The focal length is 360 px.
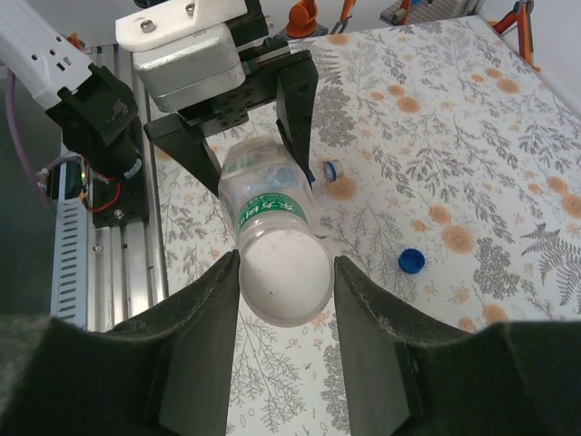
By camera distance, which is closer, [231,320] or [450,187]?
[231,320]

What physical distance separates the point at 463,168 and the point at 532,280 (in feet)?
0.609

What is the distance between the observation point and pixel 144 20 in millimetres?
146

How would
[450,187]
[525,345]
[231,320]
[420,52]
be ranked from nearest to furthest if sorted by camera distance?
1. [525,345]
2. [231,320]
3. [450,187]
4. [420,52]

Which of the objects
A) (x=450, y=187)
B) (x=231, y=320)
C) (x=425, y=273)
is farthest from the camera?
(x=450, y=187)

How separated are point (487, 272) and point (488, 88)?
1.232 feet

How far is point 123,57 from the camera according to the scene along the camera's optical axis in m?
0.662

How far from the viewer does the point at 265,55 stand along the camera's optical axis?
204mm

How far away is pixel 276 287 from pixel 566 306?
17.89 inches

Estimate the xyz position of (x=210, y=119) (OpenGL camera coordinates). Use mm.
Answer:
(-58, 68, -251)

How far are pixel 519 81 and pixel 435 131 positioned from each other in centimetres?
23.2

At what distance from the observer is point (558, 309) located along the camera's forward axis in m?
0.431

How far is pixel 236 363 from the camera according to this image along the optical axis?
1.275 ft

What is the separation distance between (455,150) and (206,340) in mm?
567

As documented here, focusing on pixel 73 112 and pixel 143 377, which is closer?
pixel 143 377

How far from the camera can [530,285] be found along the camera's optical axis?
0.446m

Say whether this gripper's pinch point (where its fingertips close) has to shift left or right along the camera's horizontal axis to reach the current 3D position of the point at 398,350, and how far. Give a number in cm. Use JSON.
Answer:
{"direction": "right", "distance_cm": 2.0}

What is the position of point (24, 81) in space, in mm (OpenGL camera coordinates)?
(-283, 142, -372)

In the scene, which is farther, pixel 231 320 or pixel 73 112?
pixel 73 112

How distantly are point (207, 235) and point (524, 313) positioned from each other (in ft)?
1.328

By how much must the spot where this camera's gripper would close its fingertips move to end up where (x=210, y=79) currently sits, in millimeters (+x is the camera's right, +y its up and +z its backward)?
(-33, 78, -3)

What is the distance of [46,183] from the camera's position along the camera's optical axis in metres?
0.506

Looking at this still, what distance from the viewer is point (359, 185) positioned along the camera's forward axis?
20.51 inches

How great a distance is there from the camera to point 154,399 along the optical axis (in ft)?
0.201

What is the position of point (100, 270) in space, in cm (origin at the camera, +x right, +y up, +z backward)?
(-24.0, -6.7, -44.4)

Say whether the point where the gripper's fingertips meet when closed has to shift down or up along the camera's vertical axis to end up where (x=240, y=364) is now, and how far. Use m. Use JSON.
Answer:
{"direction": "down", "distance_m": 0.142}

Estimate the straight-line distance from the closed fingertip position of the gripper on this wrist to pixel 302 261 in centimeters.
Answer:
0.7
